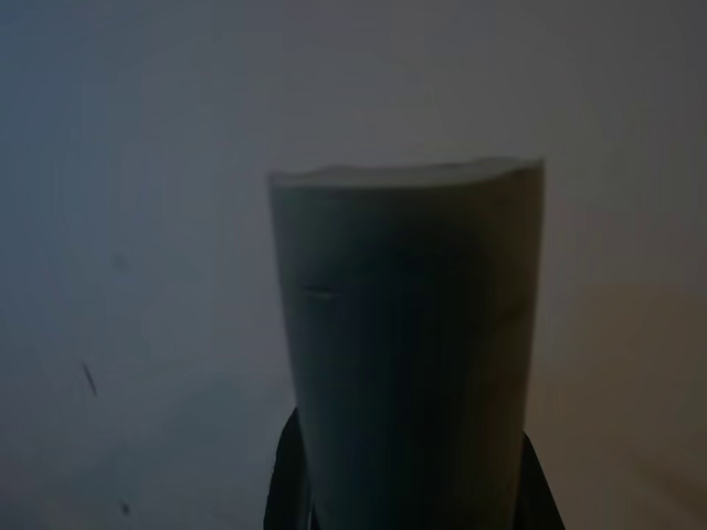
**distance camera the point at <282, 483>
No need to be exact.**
Around 0.06m.

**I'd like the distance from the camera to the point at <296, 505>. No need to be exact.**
Around 0.06m.

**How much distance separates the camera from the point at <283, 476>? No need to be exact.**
Around 0.06m.

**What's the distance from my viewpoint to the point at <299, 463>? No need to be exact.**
Around 0.06m.

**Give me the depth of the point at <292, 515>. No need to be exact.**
Around 0.07m.

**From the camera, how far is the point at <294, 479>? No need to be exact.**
Around 0.06m.

